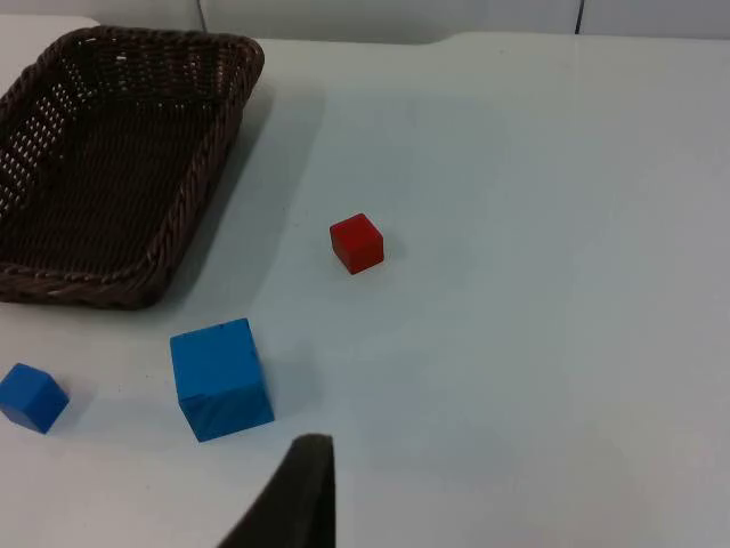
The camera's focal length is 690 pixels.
Point 712,410 or point 729,280, which one's closer? Tell me briefly.
Between point 729,280 and point 712,410, the one more in the foreground is point 712,410.
What depth does the camera see point 518,443 at? Tell me briefly.
The range from the camera to point 518,443 is 42.2 cm.
What depth does the camera see point 632,101 at? Tell me briefly.
Point 632,101 lies at roughly 63.5 cm from the camera.
Work out whether point 128,164 or point 574,264 is the more distant one. Tell me briefly.
Of point 128,164 and point 574,264, the more remote from the camera is point 128,164.
Camera-to-point 145,388 range? Tell me briefly.
The z-distance from the camera to point 145,388 is 46.3 cm.
